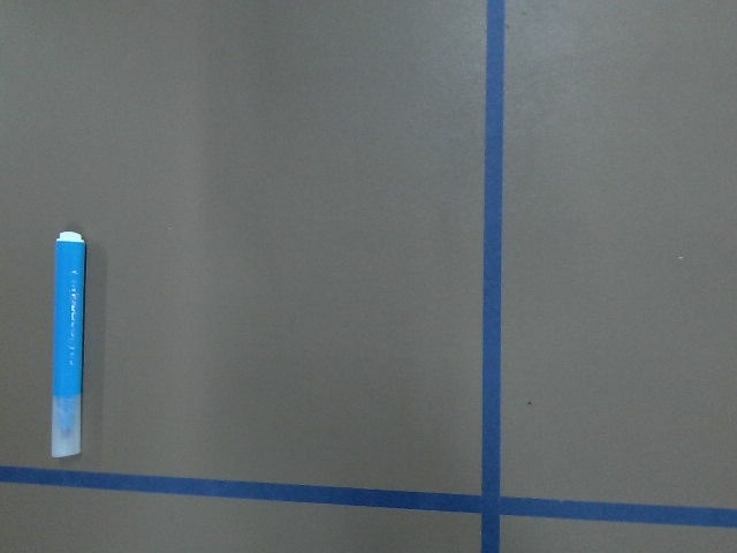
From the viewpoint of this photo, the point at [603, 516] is 29.2 centimeters away.
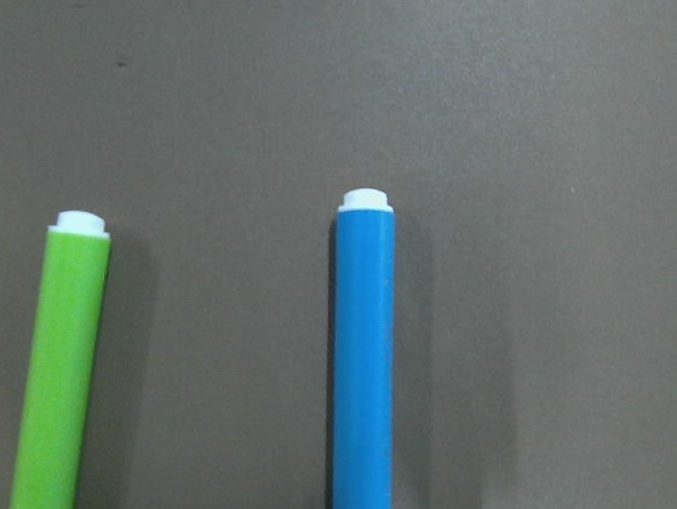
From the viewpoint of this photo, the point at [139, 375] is 15.4 centimeters away.
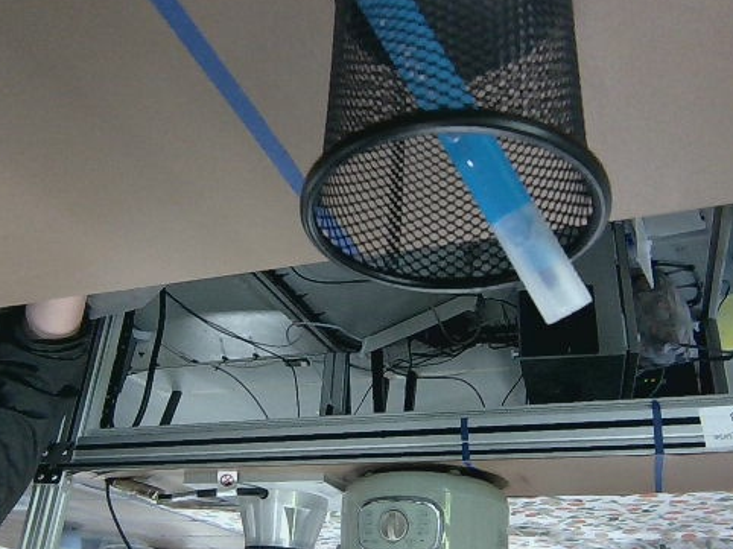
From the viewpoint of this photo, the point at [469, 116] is 19.1 centimeters away.
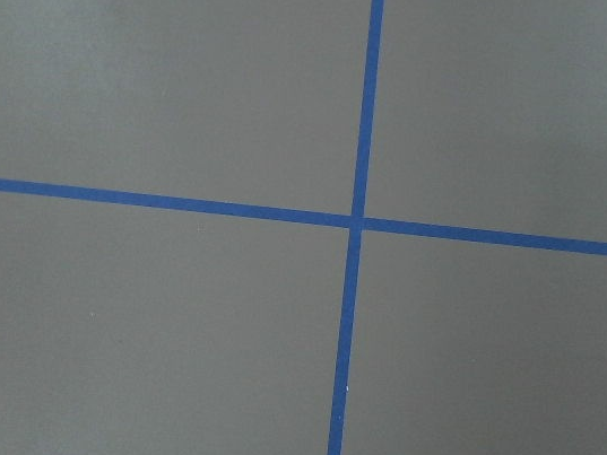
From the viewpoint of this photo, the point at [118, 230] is 41.8 centimeters away.
